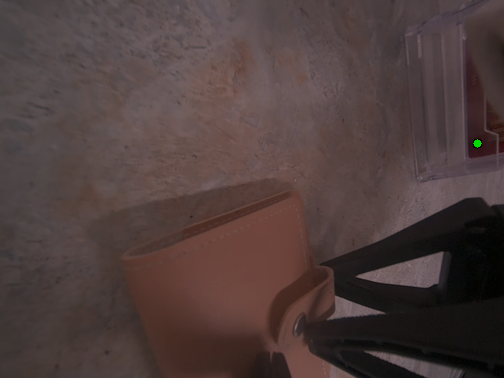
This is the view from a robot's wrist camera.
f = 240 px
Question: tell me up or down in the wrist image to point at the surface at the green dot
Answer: Up

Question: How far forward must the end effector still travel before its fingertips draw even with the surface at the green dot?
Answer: 4.7 in

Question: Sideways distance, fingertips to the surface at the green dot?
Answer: Right by 6.1 in

